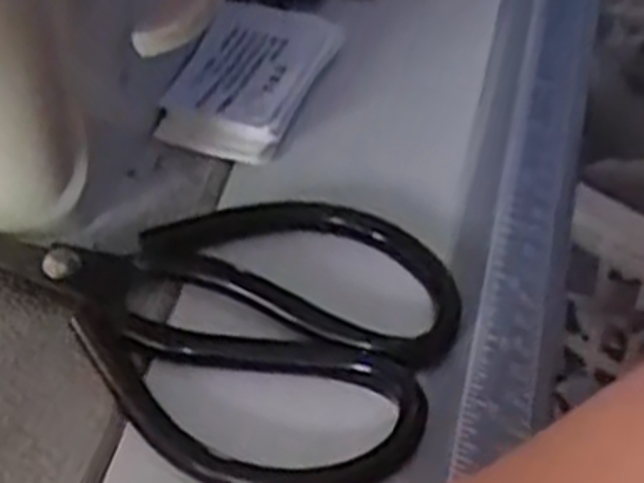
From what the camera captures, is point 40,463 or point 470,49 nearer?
point 40,463

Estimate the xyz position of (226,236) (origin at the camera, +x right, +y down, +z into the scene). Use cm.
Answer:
(-3.1, -0.2, 35.7)

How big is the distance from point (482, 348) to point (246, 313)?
0.239 feet

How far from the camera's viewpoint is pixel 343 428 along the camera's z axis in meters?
0.317

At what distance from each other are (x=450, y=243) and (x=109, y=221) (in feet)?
0.373

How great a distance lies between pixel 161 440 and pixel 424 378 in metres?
0.077

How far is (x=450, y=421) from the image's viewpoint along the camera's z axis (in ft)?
1.049

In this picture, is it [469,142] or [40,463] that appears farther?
[469,142]

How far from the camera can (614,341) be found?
65.7 cm

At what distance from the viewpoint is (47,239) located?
0.357 meters

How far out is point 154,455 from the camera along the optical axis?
0.304 m

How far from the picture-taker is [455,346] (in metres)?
0.337

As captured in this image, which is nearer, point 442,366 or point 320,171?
point 442,366

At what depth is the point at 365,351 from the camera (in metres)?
0.325

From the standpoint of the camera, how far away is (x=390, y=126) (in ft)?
1.298

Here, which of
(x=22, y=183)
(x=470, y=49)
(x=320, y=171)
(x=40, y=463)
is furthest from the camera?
(x=470, y=49)

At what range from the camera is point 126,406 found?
0.313m

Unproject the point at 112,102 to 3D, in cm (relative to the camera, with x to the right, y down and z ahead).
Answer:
(-7.2, -4.8, 38.2)

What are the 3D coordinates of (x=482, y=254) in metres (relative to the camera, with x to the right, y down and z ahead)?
(0.052, 0.004, 0.365)

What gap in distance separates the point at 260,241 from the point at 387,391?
0.069 metres

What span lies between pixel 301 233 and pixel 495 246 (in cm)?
6.4

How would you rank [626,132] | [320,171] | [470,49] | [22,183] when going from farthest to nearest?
[626,132] → [470,49] → [320,171] → [22,183]

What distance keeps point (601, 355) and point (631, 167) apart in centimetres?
11.7
